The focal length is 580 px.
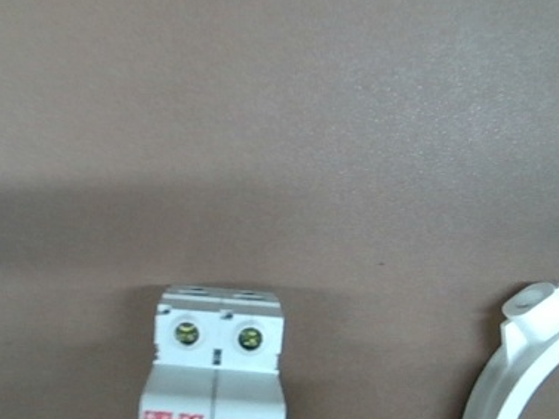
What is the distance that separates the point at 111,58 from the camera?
189mm

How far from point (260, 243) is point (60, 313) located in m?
0.075

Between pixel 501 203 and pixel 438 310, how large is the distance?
4.2cm

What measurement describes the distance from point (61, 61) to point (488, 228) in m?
0.155

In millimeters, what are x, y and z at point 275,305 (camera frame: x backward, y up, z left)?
(-179, -30, 2)

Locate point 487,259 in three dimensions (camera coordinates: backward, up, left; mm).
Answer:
(-205, -17, -70)

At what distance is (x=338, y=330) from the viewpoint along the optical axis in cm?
20.2

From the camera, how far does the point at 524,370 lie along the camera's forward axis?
18.9cm

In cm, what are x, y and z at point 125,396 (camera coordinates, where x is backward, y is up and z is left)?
(-19.9, -6.7, 5.5)

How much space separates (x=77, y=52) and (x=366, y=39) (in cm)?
9.6

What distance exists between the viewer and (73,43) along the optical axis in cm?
18.8

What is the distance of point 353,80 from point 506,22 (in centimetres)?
5.3

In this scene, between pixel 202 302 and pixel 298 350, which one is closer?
pixel 202 302

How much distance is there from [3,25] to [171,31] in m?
0.057

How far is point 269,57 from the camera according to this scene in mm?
193

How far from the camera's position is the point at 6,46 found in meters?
0.186

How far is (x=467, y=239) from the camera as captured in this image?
20.3 cm

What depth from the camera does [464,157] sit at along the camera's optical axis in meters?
0.201

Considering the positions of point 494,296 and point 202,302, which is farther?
point 494,296

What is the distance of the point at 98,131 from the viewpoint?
0.191 metres

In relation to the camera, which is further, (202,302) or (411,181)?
(411,181)
